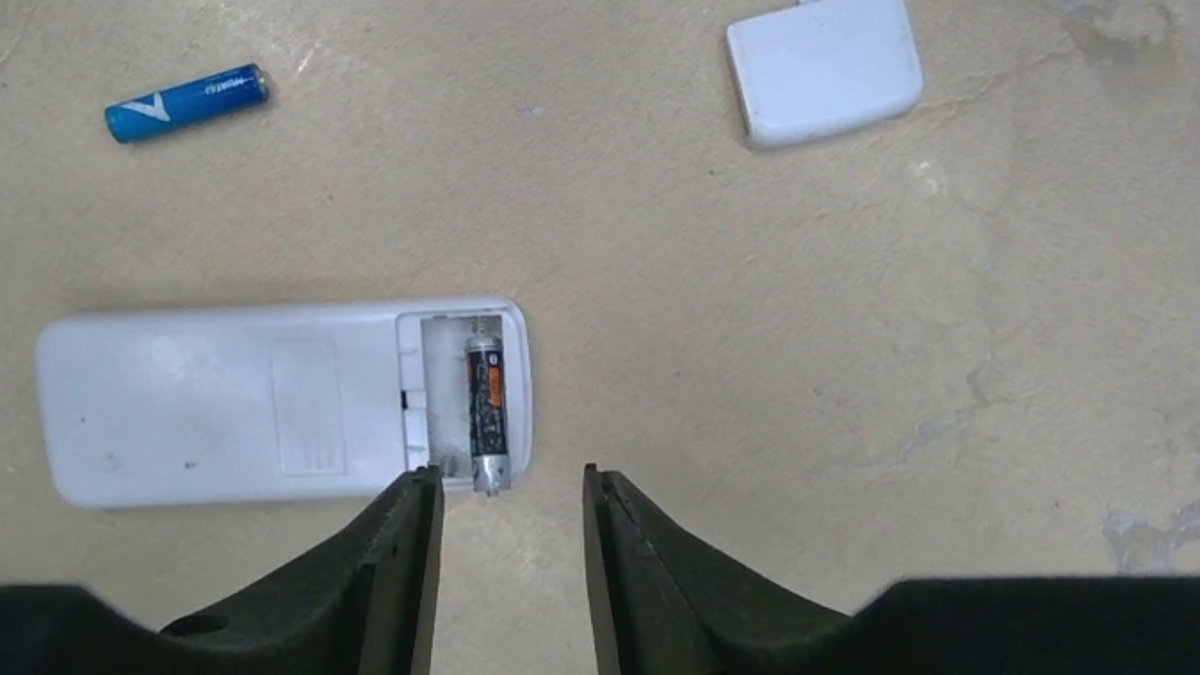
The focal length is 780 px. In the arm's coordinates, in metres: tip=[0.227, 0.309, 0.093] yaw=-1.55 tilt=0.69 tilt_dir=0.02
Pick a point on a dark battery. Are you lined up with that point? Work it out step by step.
Dark battery: pixel (485, 412)
Going straight down, the gripper lands at: (515, 401)
Error right in the picture ≈ -0.008 m
Error up in the picture ≈ -0.003 m
Picture right, in the arm's axes = (cos(yaw), sin(yaw)) = (cos(-1.55), sin(-1.55)) = (0.021, -1.000)
Picture up, in the arm's axes = (-sin(yaw), cos(yaw)) = (1.000, 0.021)
Move = error right × picture right + error up × picture up = -0.008 × (0.021, -1.000) + (-0.003) × (1.000, 0.021) = (-0.003, 0.008) m
Target = tip + move = (0.227, 0.309) + (-0.003, 0.008) = (0.224, 0.317) m
Distance to move = √((-0.003)² + 0.008²) = 0.009 m
Lined up (within 0.02 m)? 0.009 < 0.02, so yes
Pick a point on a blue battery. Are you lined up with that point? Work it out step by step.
Blue battery: pixel (186, 102)
Going straight down, the gripper lands at: (515, 401)
Error right in the picture ≈ -0.087 m
Error up in the picture ≈ 0.079 m
Picture right, in the arm's axes = (cos(yaw), sin(yaw)) = (cos(-1.55), sin(-1.55)) = (0.021, -1.000)
Picture up, in the arm's axes = (-sin(yaw), cos(yaw)) = (1.000, 0.021)
Move = error right × picture right + error up × picture up = -0.087 × (0.021, -1.000) + 0.079 × (1.000, 0.021) = (0.077, 0.089) m
Target = tip + move = (0.227, 0.309) + (0.077, 0.089) = (0.304, 0.398) m
Distance to move = √(0.077² + 0.089²) = 0.118 m
Lined up (within 0.02 m)? 0.118 ≥ 0.02, so no
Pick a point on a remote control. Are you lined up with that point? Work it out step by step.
Remote control: pixel (235, 405)
Going straight down, the gripper lands at: (515, 401)
Error right in the picture ≈ -0.075 m
Error up in the picture ≈ -0.001 m
Picture right, in the arm's axes = (cos(yaw), sin(yaw)) = (cos(-1.55), sin(-1.55)) = (0.021, -1.000)
Picture up, in the arm's axes = (-sin(yaw), cos(yaw)) = (1.000, 0.021)
Move = error right × picture right + error up × picture up = -0.075 × (0.021, -1.000) + (-0.001) × (1.000, 0.021) = (-0.003, 0.075) m
Target = tip + move = (0.227, 0.309) + (-0.003, 0.075) = (0.224, 0.384) m
Distance to move = √((-0.003)² + 0.075²) = 0.075 m
Lined up (within 0.02 m)? 0.075 ≥ 0.02, so no
